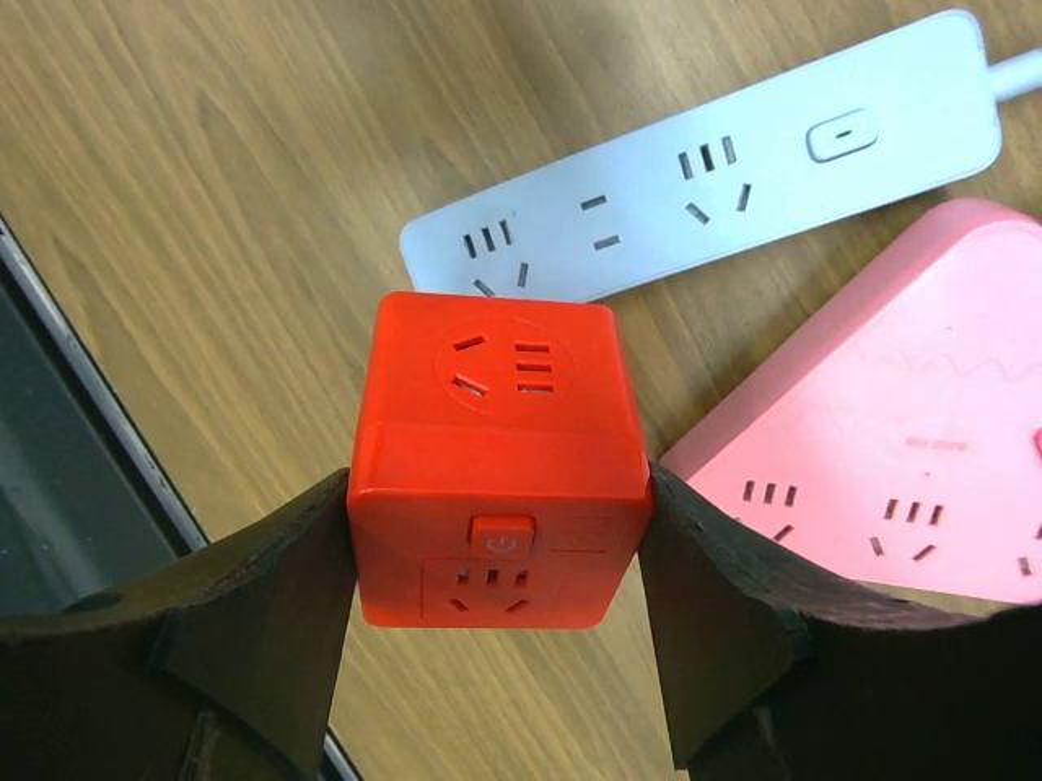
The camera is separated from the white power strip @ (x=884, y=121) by 17.4cm.
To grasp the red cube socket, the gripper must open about 5.7cm.
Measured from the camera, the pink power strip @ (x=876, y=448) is 18.5cm away.
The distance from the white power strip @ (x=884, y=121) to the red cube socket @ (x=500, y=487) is 14.9cm.
